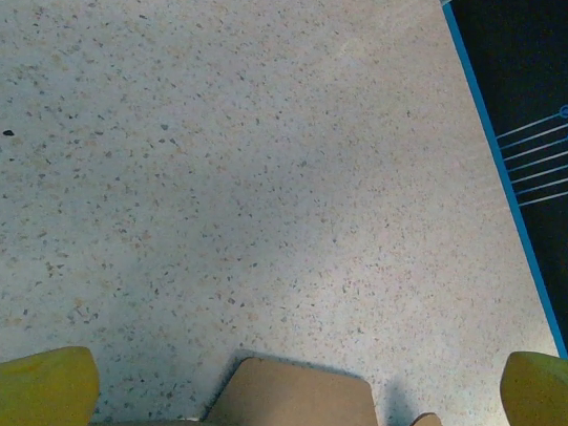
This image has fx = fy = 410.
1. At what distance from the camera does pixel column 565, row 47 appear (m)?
0.551
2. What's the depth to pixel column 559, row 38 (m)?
0.554
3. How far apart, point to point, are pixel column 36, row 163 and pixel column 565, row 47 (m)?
0.649
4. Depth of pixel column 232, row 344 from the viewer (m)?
0.226
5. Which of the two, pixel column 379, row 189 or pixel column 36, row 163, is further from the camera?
pixel column 379, row 189
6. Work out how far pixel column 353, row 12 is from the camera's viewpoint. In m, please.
0.416
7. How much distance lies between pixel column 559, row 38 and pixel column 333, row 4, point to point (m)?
0.370
